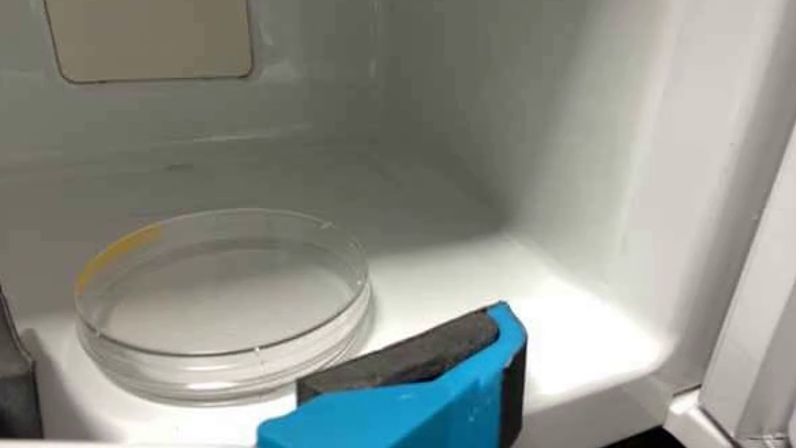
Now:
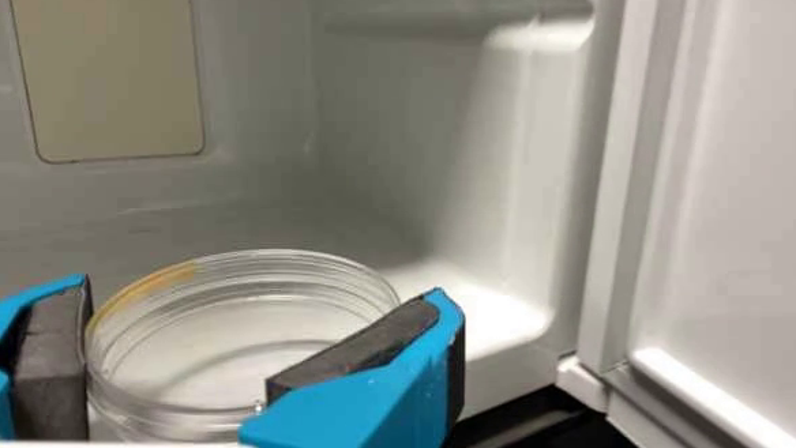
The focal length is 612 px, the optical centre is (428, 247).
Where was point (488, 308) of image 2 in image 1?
[581, 318]
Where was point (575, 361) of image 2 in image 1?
[696, 403]
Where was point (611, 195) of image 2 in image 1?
out of view
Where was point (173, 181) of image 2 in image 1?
[215, 109]
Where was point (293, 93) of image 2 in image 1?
[358, 7]
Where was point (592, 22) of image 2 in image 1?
out of view
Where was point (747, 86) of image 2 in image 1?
out of view
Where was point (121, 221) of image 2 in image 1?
[154, 153]
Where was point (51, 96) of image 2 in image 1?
[70, 0]
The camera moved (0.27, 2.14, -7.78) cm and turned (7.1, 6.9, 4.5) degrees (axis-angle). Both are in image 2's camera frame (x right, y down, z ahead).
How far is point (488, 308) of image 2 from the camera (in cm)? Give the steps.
In image 1: (581, 318)
Lens distortion: small
With the camera's turn undone = (581, 318) rotated by (-7.1, -6.9, -4.5) degrees = (515, 384)
Parallax in y = 384 − 308 = 76 px
Pixels from centre = 384 − 247 = 137 px
Depth = (focal length × move down − pixels from centre × move ahead) ÷ parallax = (612 × 2.14 − 137 × (-7.78)) ÷ 76 = (1309.68 − (-1065.86)) ÷ 76 = 2375.54 ÷ 76 = 31.3 cm
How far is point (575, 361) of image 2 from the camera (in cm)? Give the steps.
In image 1: (696, 403)
Lens distortion: small
With the camera's turn undone = (696, 403) rotated by (-7.1, -6.9, -4.5) degrees = (634, 459)
Parallax in y = 459 − 361 = 98 px
Pixels from centre = 459 − 247 = 212 px
Depth = (focal length × move down − pixels from centre × move ahead) ÷ parallax = (612 × 2.14 − 212 × (-7.78)) ÷ 98 = (1309.68 − (-1649.36)) ÷ 98 = 2959.04 ÷ 98 = 30.2 cm
